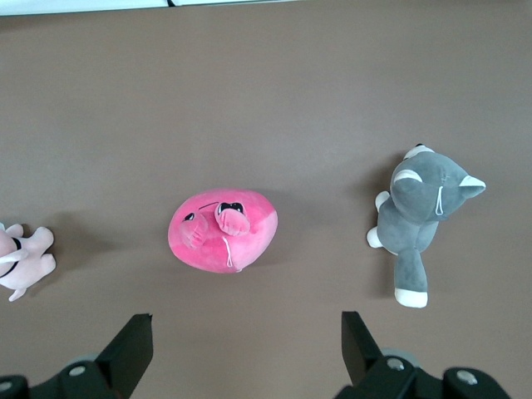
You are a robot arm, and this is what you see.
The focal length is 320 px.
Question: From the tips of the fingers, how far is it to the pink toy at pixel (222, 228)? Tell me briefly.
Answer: approx 30.9 cm

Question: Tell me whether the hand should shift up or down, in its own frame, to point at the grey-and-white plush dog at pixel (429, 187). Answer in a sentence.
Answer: Move up.

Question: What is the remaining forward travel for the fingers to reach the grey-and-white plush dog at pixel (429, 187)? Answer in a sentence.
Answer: It's 32.6 cm.

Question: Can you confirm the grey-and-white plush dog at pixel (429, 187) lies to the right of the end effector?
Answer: yes

